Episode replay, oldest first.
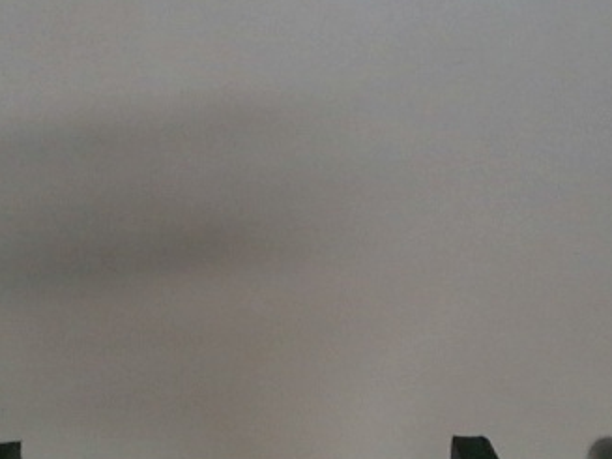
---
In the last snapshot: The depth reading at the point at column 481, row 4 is 55.6cm.
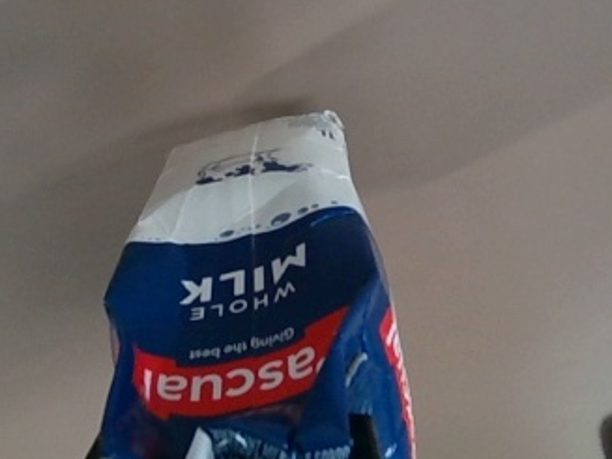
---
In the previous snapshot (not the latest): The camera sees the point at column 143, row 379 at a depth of 65.5cm.
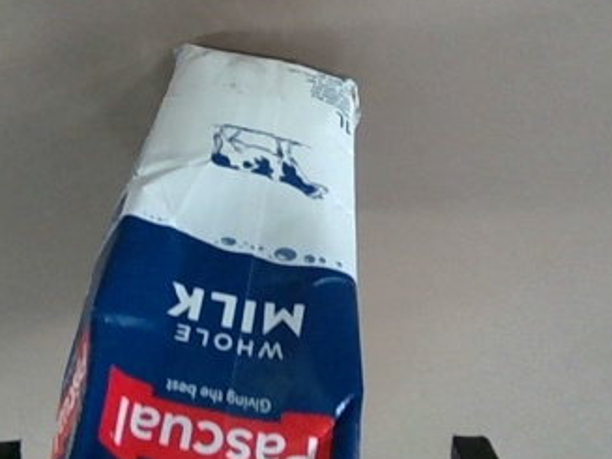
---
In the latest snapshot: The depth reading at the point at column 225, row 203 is 21.2cm.
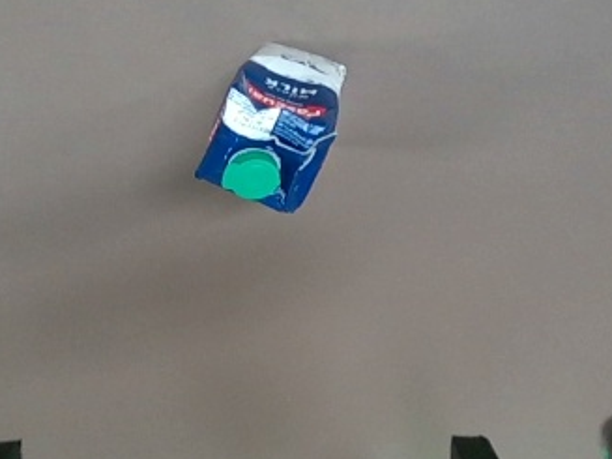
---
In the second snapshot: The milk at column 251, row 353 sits 14.0cm from the camera.
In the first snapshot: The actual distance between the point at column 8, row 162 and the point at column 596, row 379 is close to 54.2cm.
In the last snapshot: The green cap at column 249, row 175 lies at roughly 44.5cm from the camera.
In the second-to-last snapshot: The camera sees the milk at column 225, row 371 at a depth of 17.7cm.
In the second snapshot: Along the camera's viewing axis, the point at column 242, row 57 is 32.6cm out.
